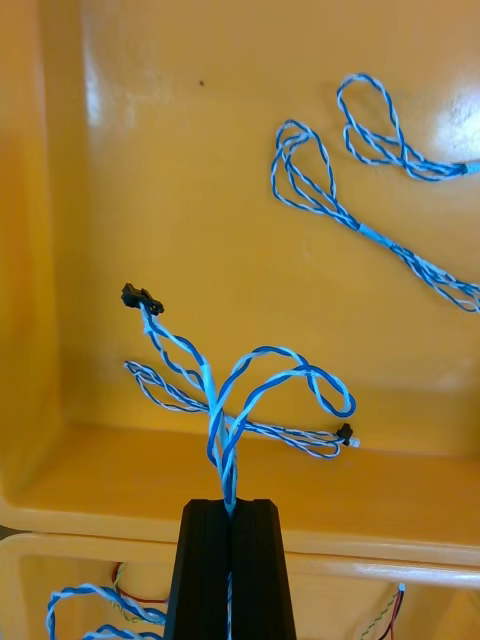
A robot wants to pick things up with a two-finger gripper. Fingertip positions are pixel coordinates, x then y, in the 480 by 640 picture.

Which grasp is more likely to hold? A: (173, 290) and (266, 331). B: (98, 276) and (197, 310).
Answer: B

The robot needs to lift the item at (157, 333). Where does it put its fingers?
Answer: [[112, 277], [183, 333]]

